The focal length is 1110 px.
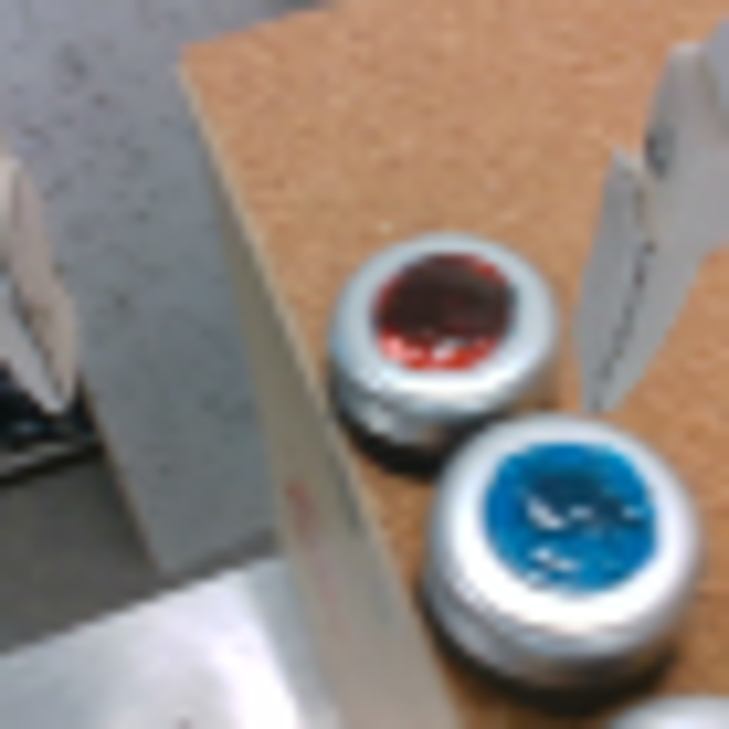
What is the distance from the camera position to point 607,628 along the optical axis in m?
0.260

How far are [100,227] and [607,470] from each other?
40.66 inches

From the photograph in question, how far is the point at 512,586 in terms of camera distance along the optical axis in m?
0.264

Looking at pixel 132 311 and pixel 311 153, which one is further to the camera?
pixel 132 311

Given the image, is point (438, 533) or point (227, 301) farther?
point (227, 301)

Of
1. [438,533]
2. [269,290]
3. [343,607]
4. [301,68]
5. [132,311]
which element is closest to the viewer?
[438,533]

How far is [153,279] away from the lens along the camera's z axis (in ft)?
4.321

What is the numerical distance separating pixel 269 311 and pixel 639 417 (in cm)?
14.0

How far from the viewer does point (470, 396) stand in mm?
305

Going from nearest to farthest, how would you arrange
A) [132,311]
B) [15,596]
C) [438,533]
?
[438,533]
[132,311]
[15,596]

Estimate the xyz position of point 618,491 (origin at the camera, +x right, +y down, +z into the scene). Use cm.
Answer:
(6.3, 3.1, 27.6)

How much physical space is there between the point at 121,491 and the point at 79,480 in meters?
0.080

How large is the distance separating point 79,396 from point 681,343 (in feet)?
5.295

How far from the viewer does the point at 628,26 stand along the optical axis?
0.456m

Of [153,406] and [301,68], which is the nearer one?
[301,68]

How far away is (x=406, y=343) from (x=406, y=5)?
0.222 m

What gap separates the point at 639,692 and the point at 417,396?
95 millimetres

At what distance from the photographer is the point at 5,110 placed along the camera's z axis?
1.094 metres

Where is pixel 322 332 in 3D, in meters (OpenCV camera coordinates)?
(-0.014, -0.011, 0.368)

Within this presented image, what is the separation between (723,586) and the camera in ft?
0.998

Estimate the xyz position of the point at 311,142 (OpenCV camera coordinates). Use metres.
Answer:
(-0.020, -0.086, 0.426)

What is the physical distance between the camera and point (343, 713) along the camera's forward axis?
27.05 inches

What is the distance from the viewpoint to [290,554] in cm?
70.0
